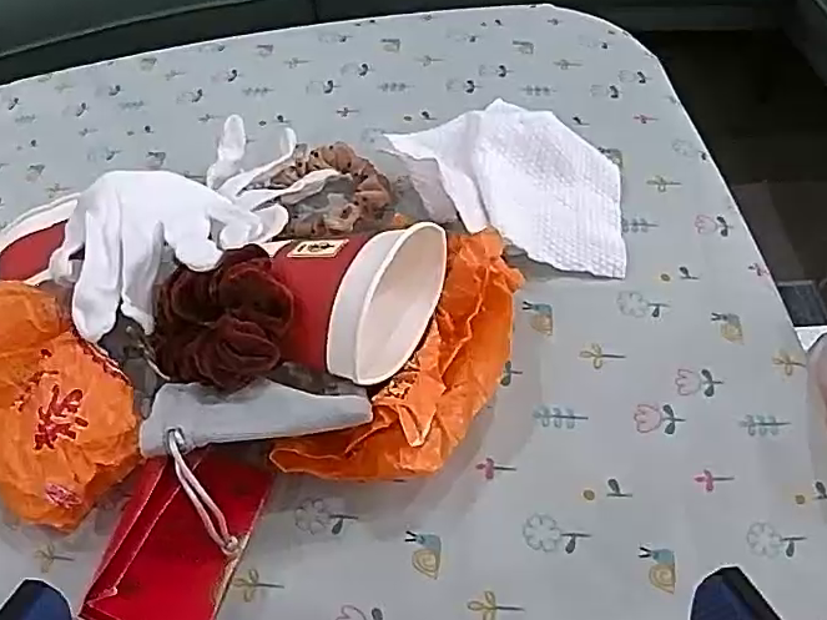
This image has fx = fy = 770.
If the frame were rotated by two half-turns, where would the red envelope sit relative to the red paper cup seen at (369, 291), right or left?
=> left
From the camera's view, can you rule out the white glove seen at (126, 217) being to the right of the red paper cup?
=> yes
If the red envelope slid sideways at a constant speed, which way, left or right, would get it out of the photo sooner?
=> left
